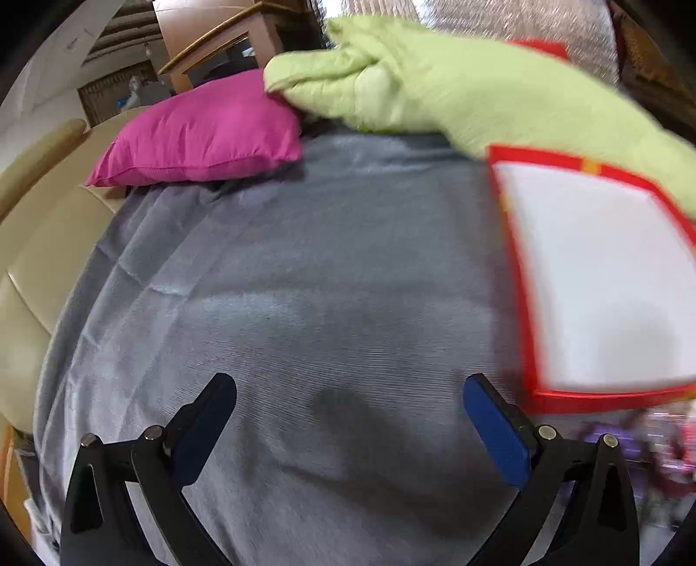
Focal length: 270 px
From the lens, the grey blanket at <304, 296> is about 20 centimeters away.
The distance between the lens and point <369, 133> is 31 centimeters.
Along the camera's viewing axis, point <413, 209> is 24 centimeters out.
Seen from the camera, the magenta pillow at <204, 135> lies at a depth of 28 centimeters.
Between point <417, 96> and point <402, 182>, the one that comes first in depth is point <417, 96>.
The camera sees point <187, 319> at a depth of 22 centimeters.
